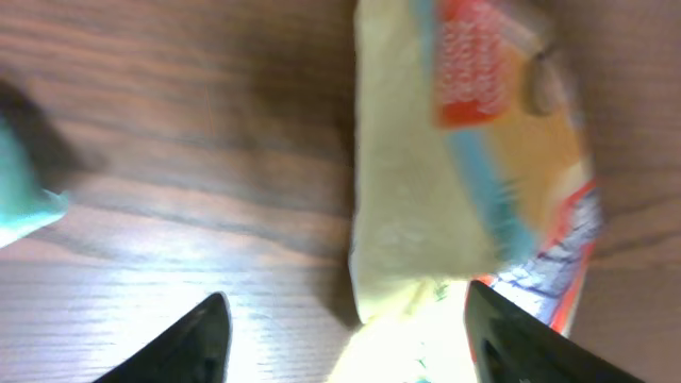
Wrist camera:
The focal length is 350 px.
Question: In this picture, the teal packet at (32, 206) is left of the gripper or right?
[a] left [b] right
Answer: [a]

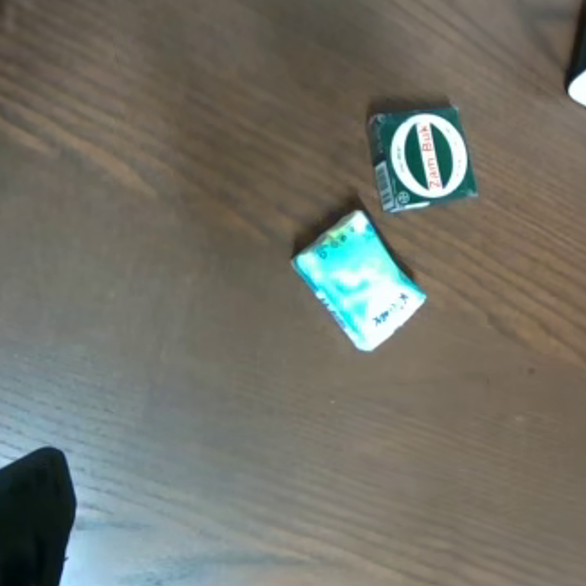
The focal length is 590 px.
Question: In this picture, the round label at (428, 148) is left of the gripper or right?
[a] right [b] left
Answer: [a]

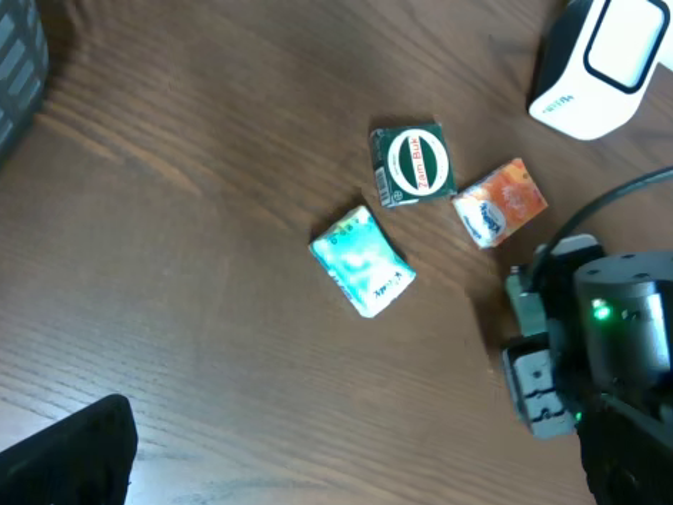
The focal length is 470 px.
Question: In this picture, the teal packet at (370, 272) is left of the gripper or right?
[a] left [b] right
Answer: [b]

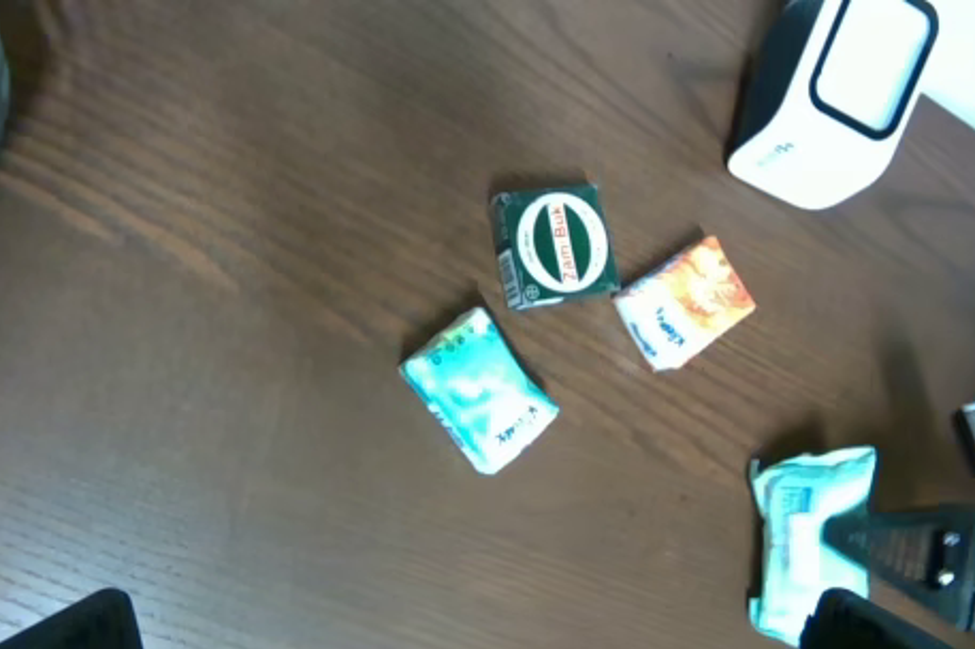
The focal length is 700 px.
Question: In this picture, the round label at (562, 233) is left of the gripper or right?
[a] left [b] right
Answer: [b]

